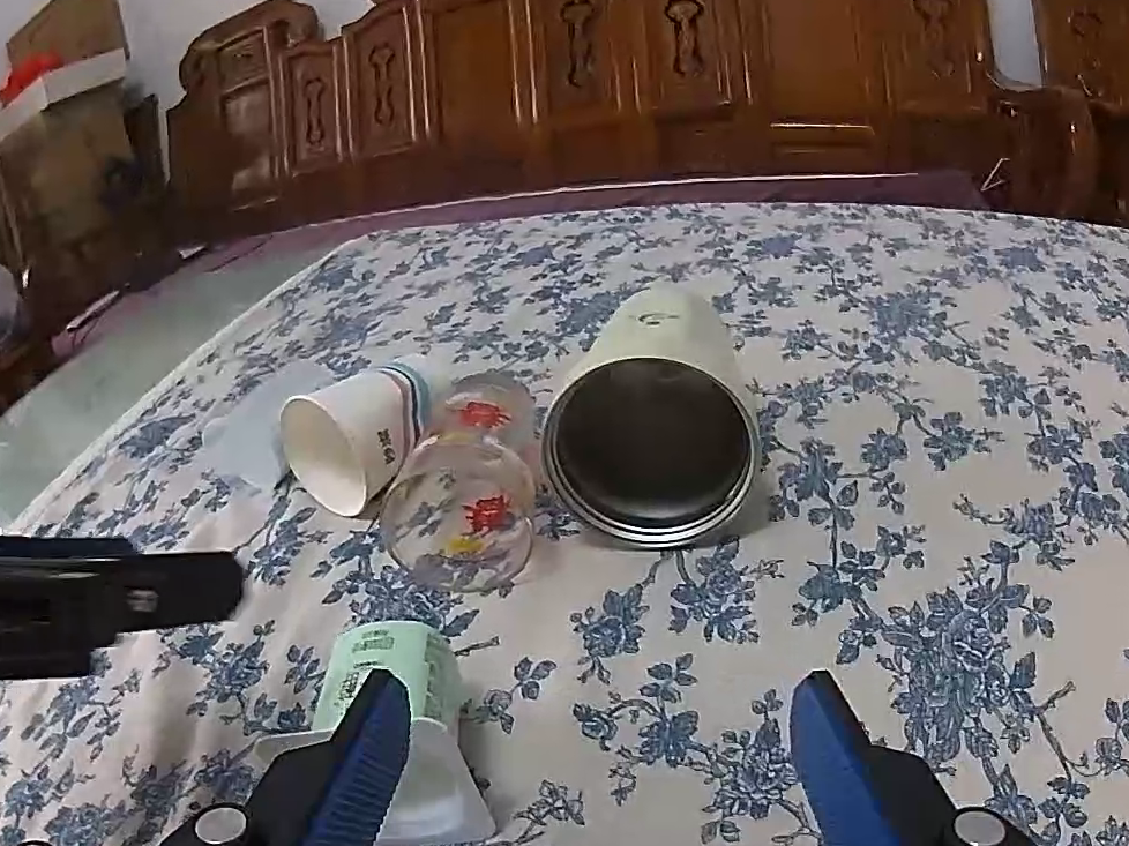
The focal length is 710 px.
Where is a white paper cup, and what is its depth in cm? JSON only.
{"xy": [349, 438], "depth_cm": 34.7}
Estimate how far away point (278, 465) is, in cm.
39.4
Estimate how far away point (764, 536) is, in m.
0.320
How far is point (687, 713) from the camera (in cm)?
25.3
